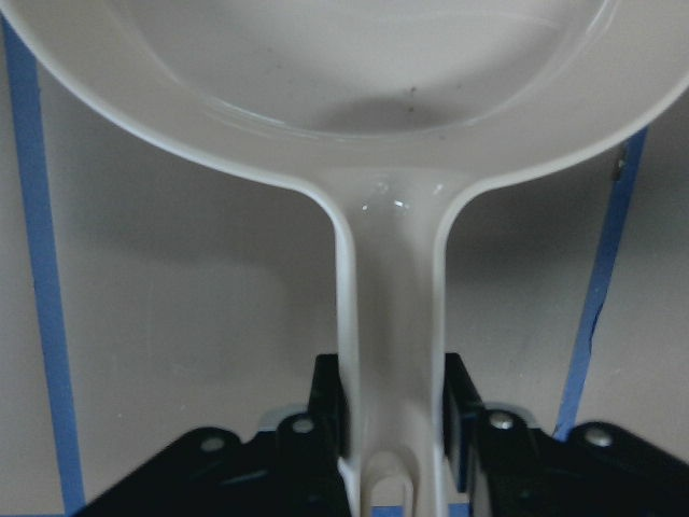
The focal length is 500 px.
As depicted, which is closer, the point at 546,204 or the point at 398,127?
the point at 398,127

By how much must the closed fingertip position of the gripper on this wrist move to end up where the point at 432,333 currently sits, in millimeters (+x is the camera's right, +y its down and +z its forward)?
(11, -17, -16)

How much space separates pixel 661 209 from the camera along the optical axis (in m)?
0.22

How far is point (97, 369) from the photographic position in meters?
0.22

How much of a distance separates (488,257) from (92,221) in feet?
0.54

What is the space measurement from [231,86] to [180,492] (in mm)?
136

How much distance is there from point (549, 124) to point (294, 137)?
8.8 centimetres

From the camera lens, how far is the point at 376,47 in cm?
18.1

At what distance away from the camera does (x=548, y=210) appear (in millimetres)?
217

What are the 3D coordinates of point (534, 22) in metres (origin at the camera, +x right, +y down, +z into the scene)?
(0.067, -0.087, 0.184)

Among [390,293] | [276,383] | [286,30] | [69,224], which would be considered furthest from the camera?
[276,383]

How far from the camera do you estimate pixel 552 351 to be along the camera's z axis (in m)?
0.24

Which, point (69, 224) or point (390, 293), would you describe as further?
point (69, 224)

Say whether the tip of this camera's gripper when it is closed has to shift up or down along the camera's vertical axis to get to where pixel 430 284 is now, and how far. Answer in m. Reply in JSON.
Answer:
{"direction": "up", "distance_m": 0.031}

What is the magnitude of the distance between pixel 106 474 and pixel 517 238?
0.711 feet

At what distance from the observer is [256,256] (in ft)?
0.69

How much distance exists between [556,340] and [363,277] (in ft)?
0.45

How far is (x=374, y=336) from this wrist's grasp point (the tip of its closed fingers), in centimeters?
2.0

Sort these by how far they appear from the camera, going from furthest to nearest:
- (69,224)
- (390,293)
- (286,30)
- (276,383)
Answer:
1. (276,383)
2. (69,224)
3. (286,30)
4. (390,293)

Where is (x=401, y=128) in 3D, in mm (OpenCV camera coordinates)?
(18, -49, 190)

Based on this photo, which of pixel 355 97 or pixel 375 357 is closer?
pixel 375 357

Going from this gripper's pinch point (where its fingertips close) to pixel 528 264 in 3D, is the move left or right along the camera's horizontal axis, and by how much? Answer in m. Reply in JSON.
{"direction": "right", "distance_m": 0.066}

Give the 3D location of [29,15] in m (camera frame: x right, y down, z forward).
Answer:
(-0.083, -0.062, 0.127)

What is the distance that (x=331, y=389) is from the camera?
0.430 feet

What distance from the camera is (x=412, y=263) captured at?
0.473 feet

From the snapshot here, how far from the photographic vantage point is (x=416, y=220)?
0.474ft
